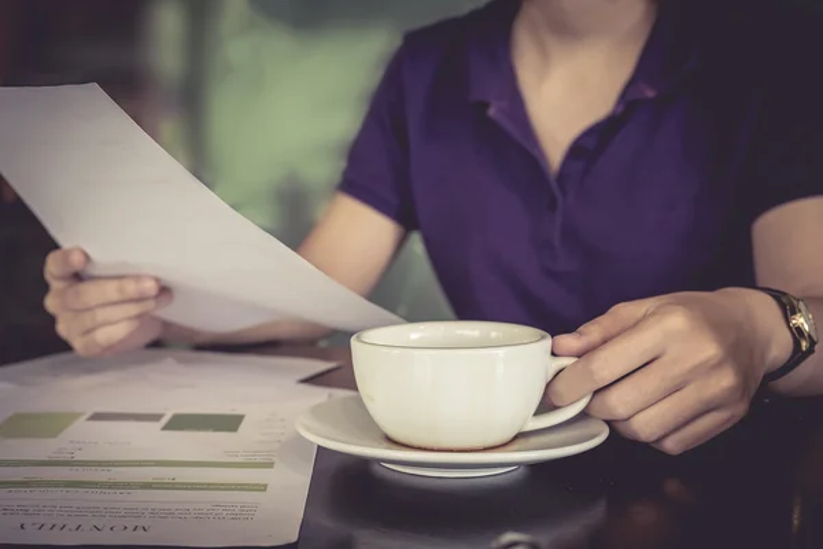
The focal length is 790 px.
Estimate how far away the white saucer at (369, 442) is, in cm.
40.1
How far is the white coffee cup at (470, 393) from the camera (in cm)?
38.3
